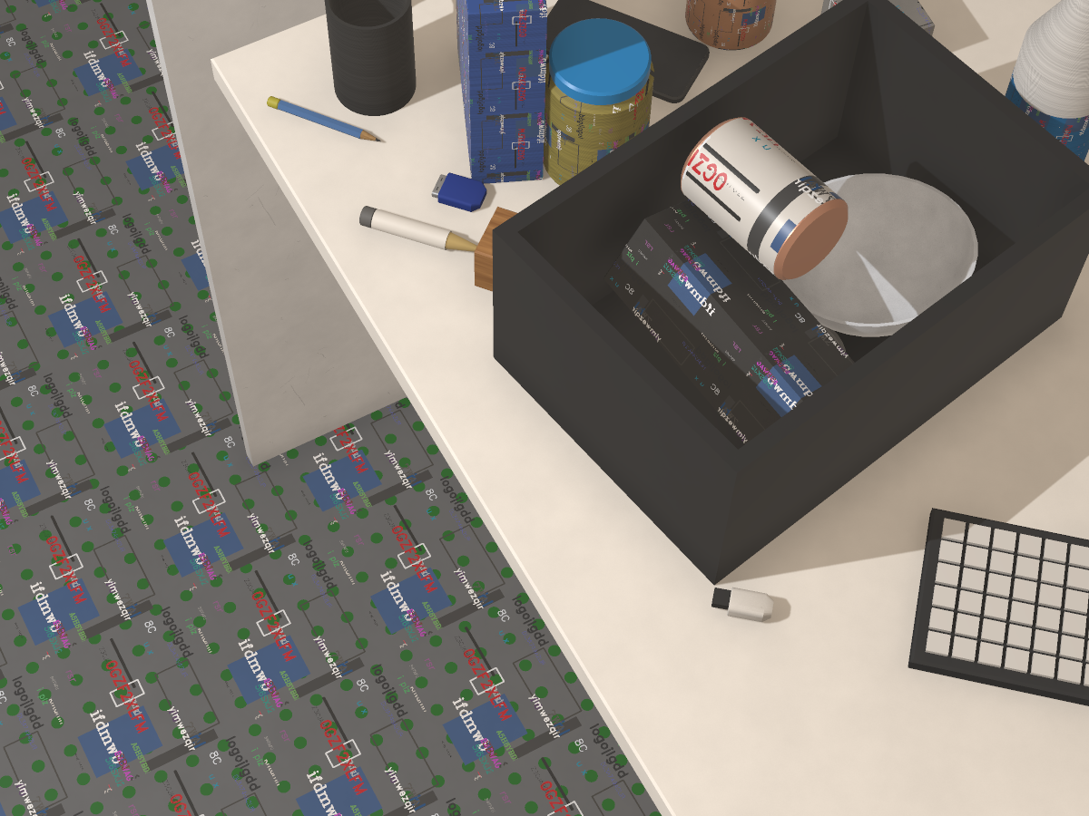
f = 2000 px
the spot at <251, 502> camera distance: 2.53 m.
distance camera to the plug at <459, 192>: 1.65 m.
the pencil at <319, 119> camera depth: 1.69 m.
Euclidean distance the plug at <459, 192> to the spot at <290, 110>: 0.17 m.
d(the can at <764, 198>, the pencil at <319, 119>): 0.44 m.
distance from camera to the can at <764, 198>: 1.44 m.
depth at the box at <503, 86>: 1.57 m.
